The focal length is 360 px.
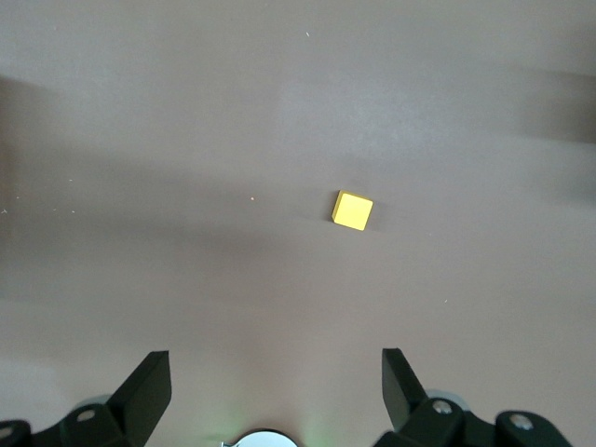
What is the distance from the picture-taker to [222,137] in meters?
0.59

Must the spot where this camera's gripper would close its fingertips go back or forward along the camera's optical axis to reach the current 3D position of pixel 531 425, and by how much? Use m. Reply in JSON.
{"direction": "back", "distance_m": 0.071}

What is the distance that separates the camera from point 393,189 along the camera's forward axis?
608 mm

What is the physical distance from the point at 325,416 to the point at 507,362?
36.2cm

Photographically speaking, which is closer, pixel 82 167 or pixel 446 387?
pixel 82 167

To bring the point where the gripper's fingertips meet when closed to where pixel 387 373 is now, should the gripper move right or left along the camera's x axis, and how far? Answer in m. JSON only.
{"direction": "right", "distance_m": 0.045}

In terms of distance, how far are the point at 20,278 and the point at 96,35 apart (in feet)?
1.49

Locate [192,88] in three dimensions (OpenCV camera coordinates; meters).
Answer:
(-0.174, -0.219, 0.578)

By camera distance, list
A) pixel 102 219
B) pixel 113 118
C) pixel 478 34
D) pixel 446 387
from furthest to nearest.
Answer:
pixel 446 387 → pixel 102 219 → pixel 113 118 → pixel 478 34

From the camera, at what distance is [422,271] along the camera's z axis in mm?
638

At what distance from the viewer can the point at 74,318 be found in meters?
0.67

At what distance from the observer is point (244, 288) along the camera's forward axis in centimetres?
65.2

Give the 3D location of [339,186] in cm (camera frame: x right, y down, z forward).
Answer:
(6.6, -6.4, 60.9)

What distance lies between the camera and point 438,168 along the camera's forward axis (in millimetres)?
598

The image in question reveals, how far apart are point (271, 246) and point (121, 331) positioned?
0.34 m

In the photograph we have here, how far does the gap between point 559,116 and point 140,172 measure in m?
0.70

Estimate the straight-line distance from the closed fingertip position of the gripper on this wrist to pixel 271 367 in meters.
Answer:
0.57

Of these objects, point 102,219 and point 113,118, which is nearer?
point 113,118

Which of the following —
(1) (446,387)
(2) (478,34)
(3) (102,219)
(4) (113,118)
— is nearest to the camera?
(2) (478,34)

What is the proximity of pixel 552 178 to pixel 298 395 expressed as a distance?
60.0 cm

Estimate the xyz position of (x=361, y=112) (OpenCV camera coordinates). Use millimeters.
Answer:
(99, -182, 581)

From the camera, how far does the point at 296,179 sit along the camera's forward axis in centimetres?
60.7

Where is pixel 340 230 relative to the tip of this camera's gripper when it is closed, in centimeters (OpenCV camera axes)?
(8.0, -5.0, 46.2)

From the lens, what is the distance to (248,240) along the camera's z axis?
63.2 cm

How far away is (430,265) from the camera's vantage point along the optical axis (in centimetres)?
63.5

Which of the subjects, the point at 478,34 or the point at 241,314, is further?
the point at 241,314

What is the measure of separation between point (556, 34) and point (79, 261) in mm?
876
